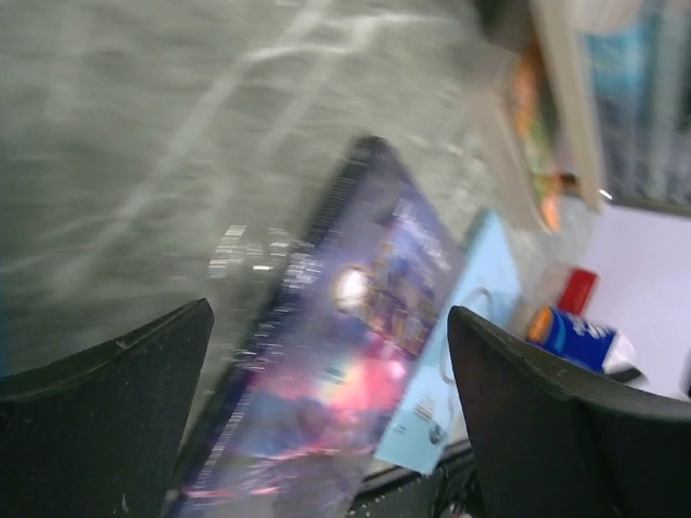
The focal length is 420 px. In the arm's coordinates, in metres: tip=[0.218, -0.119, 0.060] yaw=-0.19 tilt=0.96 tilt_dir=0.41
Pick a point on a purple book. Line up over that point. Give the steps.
Purple book: pixel (282, 447)
Where the gripper would land: (237, 271)
Error right in the image ≈ 0.004 m
Error up in the image ≈ -0.091 m
Image right, in the arm's axes = (cos(yaw), sin(yaw)) = (cos(-0.19), sin(-0.19)) = (0.982, -0.189)
Image up, in the arm's axes = (-sin(yaw), cos(yaw)) = (0.189, 0.982)
Move = error right × image right + error up × image up = 0.004 × (0.982, -0.189) + (-0.091) × (0.189, 0.982) = (-0.013, -0.090) m
Goal = tip + move = (0.218, -0.119) + (-0.013, -0.090) = (0.205, -0.209) m
Distance to move = √((-0.013)² + (-0.090)²) = 0.091 m
Lined up before the move (within 0.02 m)? 0.091 ≥ 0.02, so no
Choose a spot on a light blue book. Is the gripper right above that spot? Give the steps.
Light blue book: pixel (428, 416)
Where the gripper would land: (237, 271)
Error right in the image ≈ 0.168 m
Error up in the image ≈ -0.189 m
Image right, in the arm's axes = (cos(yaw), sin(yaw)) = (cos(-0.19), sin(-0.19)) = (0.982, -0.189)
Image up, in the arm's axes = (-sin(yaw), cos(yaw)) = (0.189, 0.982)
Move = error right × image right + error up × image up = 0.168 × (0.982, -0.189) + (-0.189) × (0.189, 0.982) = (0.129, -0.217) m
Goal = tip + move = (0.218, -0.119) + (0.129, -0.217) = (0.347, -0.336) m
Distance to move = √(0.129² + (-0.217)²) = 0.252 m
Lined up (within 0.02 m)? 0.252 ≥ 0.02, so no
